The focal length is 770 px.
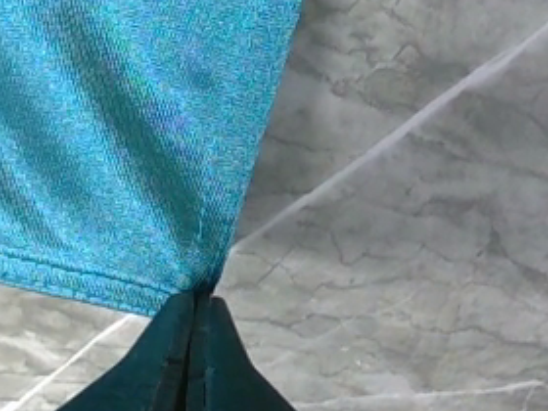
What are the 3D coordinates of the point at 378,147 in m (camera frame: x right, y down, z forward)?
(0.021, -0.012, 0.158)

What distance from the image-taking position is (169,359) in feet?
0.348

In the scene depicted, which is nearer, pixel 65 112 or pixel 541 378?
pixel 65 112

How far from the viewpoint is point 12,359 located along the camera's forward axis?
7.64 inches

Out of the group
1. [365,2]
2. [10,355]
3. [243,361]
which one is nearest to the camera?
[243,361]

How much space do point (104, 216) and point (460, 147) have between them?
0.245 feet

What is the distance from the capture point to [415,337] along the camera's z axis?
0.190 m

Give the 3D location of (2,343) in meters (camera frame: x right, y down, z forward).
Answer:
(-0.069, 0.035, 0.190)

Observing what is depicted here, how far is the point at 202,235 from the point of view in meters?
0.165

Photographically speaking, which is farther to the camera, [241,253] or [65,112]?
[241,253]

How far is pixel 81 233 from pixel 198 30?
5.3 cm

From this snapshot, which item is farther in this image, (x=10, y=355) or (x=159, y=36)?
(x=10, y=355)

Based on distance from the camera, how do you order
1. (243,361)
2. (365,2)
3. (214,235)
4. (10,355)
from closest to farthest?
1. (243,361)
2. (365,2)
3. (214,235)
4. (10,355)

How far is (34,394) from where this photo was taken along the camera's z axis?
0.663 feet

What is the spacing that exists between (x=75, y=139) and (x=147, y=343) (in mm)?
54

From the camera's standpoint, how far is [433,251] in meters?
0.174

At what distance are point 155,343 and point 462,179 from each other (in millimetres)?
79

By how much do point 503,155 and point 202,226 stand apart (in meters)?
0.064

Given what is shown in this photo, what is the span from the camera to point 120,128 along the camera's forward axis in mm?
149

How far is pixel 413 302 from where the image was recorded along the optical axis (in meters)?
0.183

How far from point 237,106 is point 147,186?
0.026 metres

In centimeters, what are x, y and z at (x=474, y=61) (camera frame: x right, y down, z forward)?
(3.7, -2.7, 14.7)

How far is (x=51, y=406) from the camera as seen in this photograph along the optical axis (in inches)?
8.07
